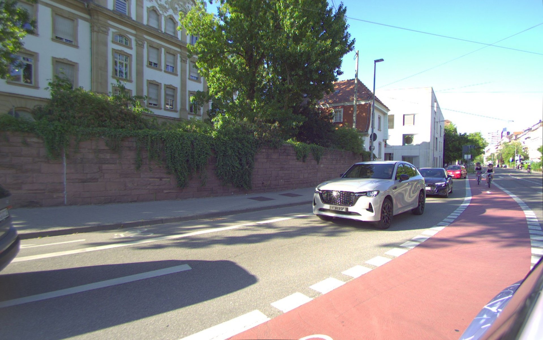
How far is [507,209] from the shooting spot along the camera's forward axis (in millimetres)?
9731

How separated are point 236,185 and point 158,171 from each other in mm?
3305

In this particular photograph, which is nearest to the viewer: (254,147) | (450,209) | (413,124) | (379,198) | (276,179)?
(379,198)

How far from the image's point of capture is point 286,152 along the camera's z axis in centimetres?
1494

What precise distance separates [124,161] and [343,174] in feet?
24.3

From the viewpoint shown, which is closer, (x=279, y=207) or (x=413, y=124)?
(x=279, y=207)

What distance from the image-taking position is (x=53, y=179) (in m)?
8.78

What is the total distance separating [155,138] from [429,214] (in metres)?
9.52

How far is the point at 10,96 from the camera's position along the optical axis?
74.1ft

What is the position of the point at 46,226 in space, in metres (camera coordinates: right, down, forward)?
(-5.09, 1.32, 6.46)

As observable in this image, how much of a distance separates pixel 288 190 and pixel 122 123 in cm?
802

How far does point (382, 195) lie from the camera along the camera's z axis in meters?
6.60

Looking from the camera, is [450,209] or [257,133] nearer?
[450,209]

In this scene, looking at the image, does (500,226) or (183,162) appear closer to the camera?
(500,226)

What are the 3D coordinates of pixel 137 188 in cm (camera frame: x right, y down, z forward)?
(-469, 74, 1005)

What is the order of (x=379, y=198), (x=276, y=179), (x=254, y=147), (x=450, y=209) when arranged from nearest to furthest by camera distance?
1. (x=379, y=198)
2. (x=450, y=209)
3. (x=254, y=147)
4. (x=276, y=179)

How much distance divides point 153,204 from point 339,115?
25979 millimetres

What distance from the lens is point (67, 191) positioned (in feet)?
29.4

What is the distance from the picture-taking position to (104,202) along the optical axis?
9433 millimetres

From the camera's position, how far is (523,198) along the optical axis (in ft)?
41.3

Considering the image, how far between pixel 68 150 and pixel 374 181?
917 centimetres

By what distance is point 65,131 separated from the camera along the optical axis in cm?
883

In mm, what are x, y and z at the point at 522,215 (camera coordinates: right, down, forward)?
(7633, 1414, 8427)
